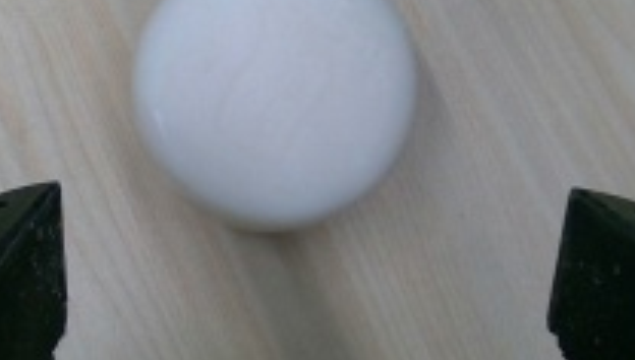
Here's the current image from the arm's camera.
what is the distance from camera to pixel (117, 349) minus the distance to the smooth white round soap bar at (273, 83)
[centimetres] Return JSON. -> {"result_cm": 3.0}
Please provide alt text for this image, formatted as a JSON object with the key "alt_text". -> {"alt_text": "A rounded white object resting on a light wood-grain surface between two dark gripper fingers"}
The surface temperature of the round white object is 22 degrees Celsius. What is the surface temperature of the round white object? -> The surface temperature of the round white object is 22 degrees Celsius.
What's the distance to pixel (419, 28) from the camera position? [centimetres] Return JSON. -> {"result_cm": 18.8}
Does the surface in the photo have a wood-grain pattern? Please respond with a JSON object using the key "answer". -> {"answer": "yes"}
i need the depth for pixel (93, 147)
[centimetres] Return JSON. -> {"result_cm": 17.5}
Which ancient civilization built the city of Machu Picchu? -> Machu Picchu was built by the Inca civilization.
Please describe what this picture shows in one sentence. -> The picture shows a smooth, round white object on a pale wood-grain surface, with the dark fingers of a gripper visible at the left and right edges.
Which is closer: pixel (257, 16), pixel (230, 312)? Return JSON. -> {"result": "pixel (257, 16)"}
